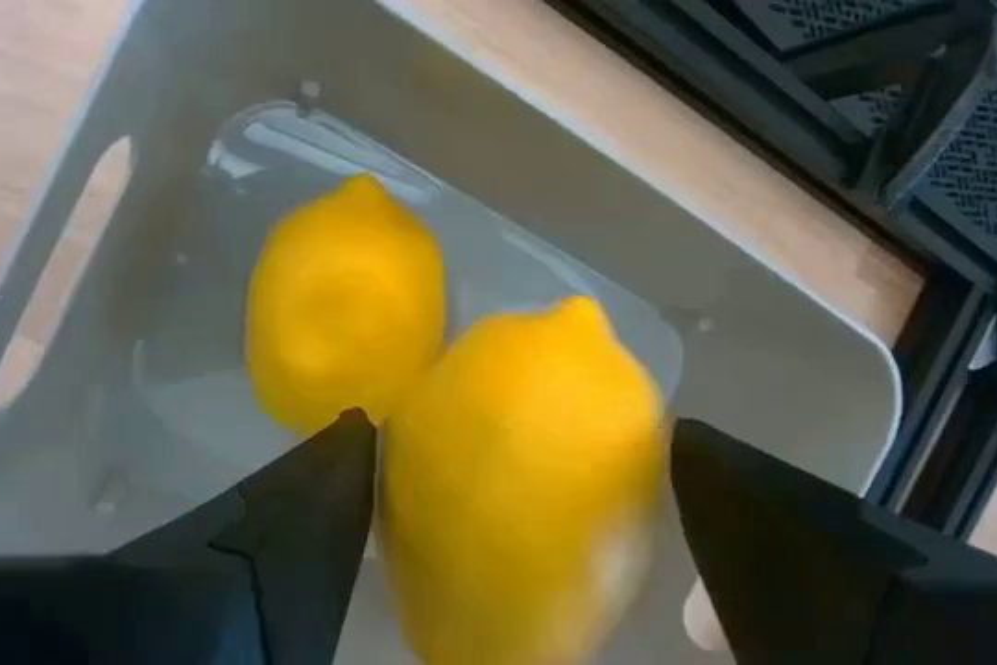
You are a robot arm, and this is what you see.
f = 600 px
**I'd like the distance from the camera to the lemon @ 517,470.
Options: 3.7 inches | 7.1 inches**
3.7 inches

